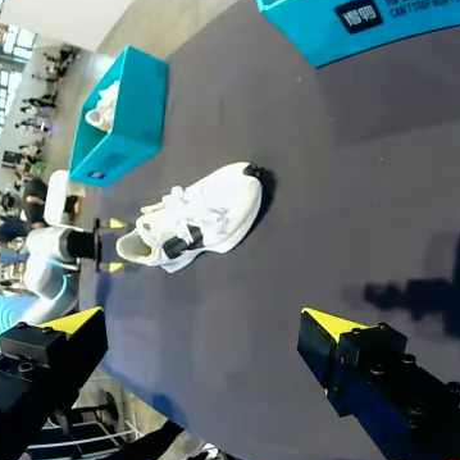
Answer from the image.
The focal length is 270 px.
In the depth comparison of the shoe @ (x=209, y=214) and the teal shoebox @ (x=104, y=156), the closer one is the shoe.
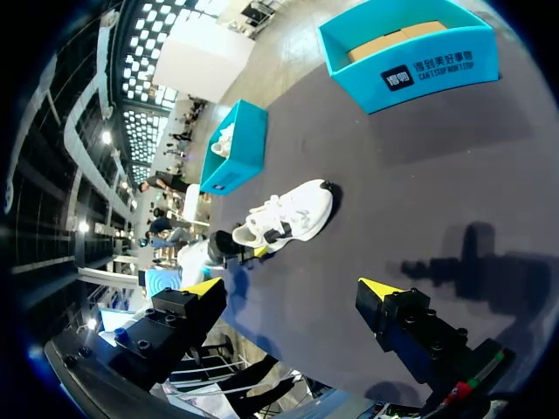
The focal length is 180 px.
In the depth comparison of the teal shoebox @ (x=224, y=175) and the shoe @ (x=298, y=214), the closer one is the shoe.
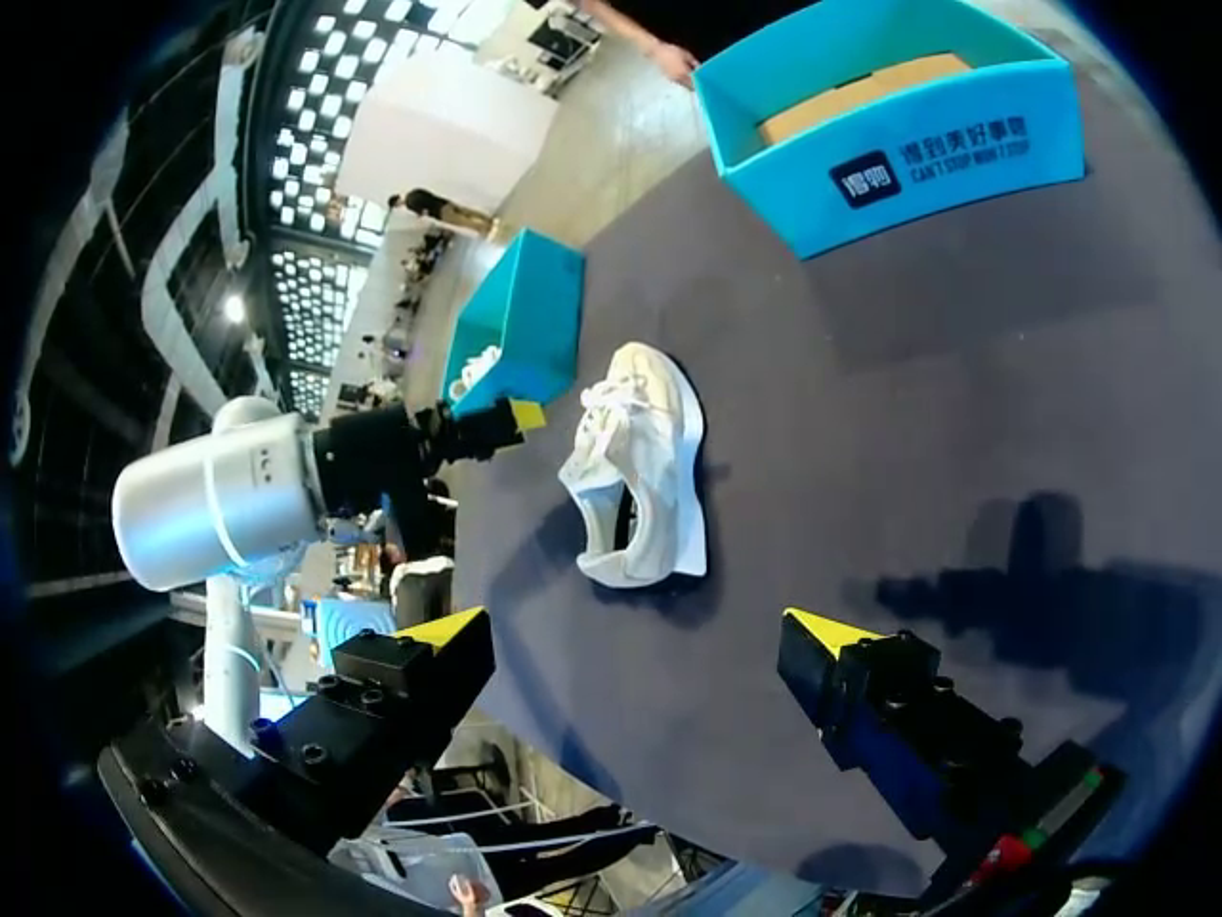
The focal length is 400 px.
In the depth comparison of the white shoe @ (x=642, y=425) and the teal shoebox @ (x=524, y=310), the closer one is the white shoe.
